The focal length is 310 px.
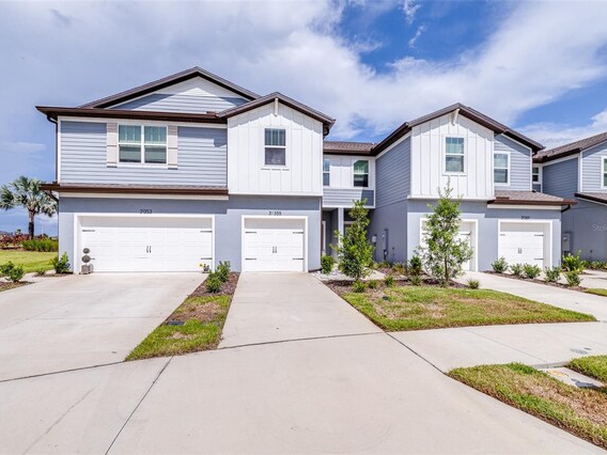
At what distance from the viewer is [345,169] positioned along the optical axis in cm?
1571

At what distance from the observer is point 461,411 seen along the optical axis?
299 cm

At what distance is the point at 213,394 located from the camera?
314cm

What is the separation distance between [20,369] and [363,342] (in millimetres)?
4512

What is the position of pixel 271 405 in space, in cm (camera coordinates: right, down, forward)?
(-31, 173, 299)

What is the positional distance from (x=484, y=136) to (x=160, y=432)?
1474 centimetres

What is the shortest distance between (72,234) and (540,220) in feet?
61.6

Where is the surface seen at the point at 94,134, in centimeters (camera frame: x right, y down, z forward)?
(-794, -355, 1132)

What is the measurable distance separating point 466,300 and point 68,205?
13.2 meters

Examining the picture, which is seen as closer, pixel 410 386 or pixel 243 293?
pixel 410 386

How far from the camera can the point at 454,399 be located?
318 centimetres

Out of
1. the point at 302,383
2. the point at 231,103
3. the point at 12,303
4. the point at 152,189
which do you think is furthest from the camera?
the point at 231,103

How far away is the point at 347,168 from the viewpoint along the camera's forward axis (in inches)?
620

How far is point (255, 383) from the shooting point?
339 cm

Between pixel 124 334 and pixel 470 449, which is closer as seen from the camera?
pixel 470 449

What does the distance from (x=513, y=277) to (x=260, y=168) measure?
1029 centimetres

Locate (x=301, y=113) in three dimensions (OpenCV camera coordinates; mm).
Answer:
(-86, -4440, 12033)

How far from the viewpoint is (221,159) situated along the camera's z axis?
12023 millimetres

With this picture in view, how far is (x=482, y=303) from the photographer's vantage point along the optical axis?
7.19 meters

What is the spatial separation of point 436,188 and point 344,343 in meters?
9.91

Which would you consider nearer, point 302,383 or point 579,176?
point 302,383

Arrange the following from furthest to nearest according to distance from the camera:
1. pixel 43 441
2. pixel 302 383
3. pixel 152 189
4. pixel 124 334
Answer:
pixel 152 189 > pixel 124 334 > pixel 302 383 > pixel 43 441

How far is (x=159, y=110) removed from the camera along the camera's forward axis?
12884mm
